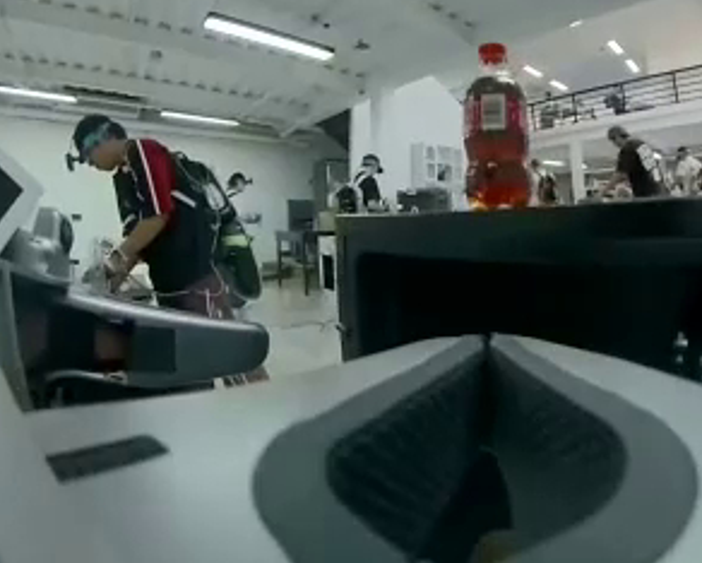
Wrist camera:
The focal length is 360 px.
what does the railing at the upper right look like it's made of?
it looks like it's made of dark metal.

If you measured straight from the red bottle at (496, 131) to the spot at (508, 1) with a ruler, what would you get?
Estimated: 2.96 m.

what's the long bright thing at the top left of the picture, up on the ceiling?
a fluorescent-style light

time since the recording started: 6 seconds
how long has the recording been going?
6 seconds

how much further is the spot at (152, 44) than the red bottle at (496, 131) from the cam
Around 2.82 m deeper.

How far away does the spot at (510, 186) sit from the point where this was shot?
Roughly 0.28 m.

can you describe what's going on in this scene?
it's a big, bright indoor workspace with white walls and several people standing around at work. a person with a backpack and headgear is busy with their hands on the left, and a drink bottle stands on a dark surface nearby. part of a gray gripper fills the bottom of the view.

